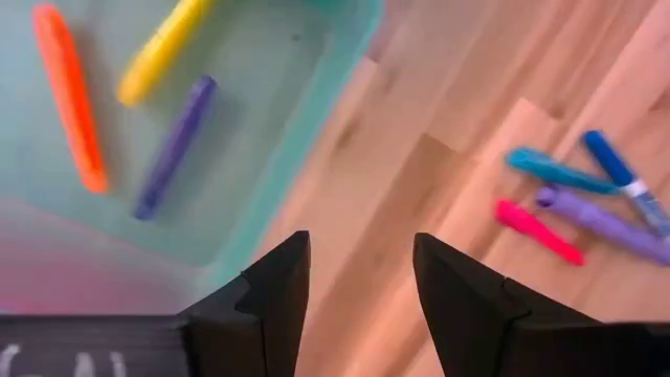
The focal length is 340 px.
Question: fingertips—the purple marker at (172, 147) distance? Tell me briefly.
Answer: 12.7 cm in a straight line.

